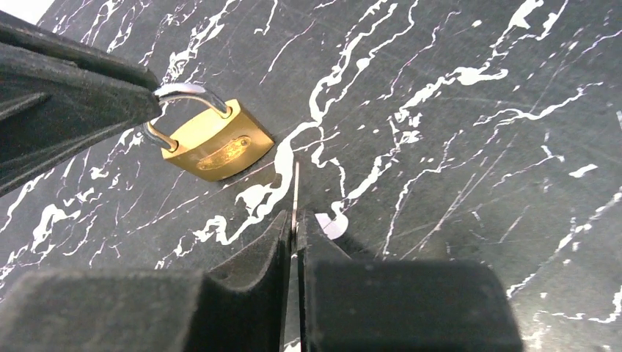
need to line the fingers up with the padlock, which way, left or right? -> left
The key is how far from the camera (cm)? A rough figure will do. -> roughly 17 centimetres
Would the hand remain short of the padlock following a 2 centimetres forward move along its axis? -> yes
